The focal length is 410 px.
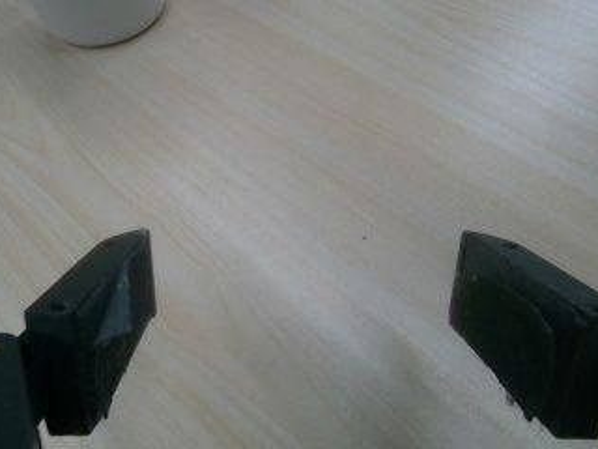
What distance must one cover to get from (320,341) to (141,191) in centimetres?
9.3

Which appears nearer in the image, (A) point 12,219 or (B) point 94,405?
(B) point 94,405

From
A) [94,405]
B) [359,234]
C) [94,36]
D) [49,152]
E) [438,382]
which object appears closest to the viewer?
[94,405]

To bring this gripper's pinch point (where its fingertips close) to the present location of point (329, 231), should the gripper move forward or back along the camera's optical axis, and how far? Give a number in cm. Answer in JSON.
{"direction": "forward", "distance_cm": 4.1}

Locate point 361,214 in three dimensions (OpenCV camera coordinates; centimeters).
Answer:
(2.3, -0.4, 15.7)

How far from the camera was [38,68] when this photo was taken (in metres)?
0.202

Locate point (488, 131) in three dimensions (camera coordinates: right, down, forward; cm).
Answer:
(7.9, -3.9, 17.7)

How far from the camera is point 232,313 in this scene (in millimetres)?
137

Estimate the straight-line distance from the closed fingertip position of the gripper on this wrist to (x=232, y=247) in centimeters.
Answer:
4.4

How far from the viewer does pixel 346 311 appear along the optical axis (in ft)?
0.453

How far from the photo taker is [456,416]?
0.405 ft

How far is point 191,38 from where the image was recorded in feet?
0.690

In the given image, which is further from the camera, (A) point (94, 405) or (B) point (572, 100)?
(B) point (572, 100)

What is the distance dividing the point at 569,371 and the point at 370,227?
89mm

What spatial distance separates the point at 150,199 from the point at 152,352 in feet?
0.202

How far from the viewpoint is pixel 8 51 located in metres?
0.210

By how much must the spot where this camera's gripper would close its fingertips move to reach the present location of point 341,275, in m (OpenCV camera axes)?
(0.015, 0.012, 0.032)

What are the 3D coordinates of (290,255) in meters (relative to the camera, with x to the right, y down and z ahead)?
(-0.003, 0.011, 0.148)

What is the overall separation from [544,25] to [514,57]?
3.1 cm

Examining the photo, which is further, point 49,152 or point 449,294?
point 49,152

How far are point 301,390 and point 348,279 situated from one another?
0.132ft

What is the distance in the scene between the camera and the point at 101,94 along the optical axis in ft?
0.625

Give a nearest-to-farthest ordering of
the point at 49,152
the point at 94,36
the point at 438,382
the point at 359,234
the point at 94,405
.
the point at 94,405
the point at 438,382
the point at 359,234
the point at 49,152
the point at 94,36

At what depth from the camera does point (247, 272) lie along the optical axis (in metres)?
0.145

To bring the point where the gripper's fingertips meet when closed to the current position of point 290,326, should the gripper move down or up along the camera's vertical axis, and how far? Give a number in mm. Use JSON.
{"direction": "down", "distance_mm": 27}

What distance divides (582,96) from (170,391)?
0.672ft

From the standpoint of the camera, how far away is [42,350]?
61mm
